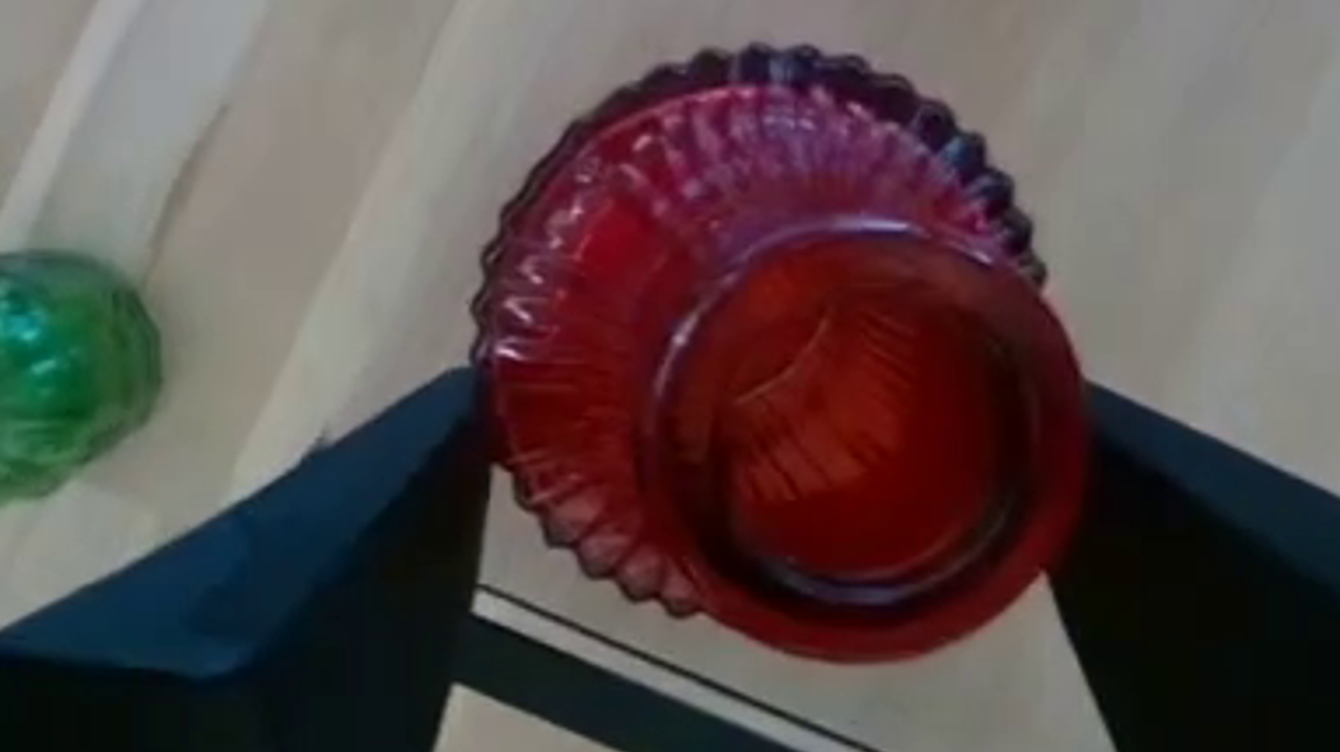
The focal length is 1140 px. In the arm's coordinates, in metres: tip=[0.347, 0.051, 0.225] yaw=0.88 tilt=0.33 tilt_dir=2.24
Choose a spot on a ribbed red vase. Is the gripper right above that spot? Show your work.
Ribbed red vase: at (771, 351)
Going straight down, the gripper lands at: (751, 414)
Offset right in the picture ≈ -0.001 m
Offset up in the picture ≈ 0.009 m
Picture right, in the arm's axes = (cos(yaw), sin(yaw)) = (cos(0.88), sin(0.88)) = (0.637, 0.771)
Picture up, in the arm's axes = (-sin(yaw), cos(yaw)) = (-0.771, 0.637)
Move = offset right × picture right + offset up × picture up = -0.001 × (0.637, 0.771) + 0.009 × (-0.771, 0.637) = (-0.008, 0.005) m
New position = tip + move = (0.347, 0.051) + (-0.008, 0.005) = (0.339, 0.056) m
Distance to move = √((-0.008)² + 0.005²) = 0.009 m
Lined up (within 0.02 m)? 0.009 < 0.02, so yes
